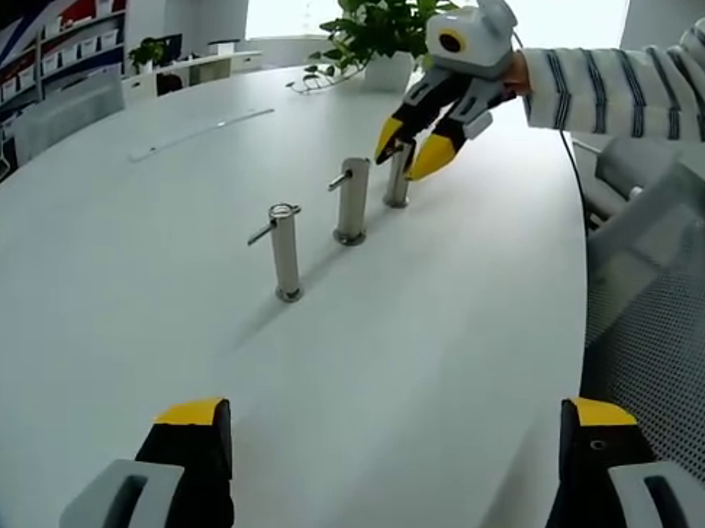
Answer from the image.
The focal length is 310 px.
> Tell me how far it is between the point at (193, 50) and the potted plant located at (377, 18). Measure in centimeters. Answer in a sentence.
distance from the point at (193, 50) to the potted plant located at (377, 18) is roughly 505.3 cm
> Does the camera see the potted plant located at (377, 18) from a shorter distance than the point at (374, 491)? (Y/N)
N
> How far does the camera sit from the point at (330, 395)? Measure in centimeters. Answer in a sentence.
Looking through the camera, the point at (330, 395) is about 14.9 cm away.
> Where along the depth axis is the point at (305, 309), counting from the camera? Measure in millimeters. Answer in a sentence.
From the viewpoint of this photo, the point at (305, 309) is 191 mm away.
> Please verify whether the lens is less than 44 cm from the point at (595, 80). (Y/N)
Y
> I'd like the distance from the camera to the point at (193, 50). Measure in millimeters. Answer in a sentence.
Along the camera's viewing axis, the point at (193, 50) is 3683 mm out.
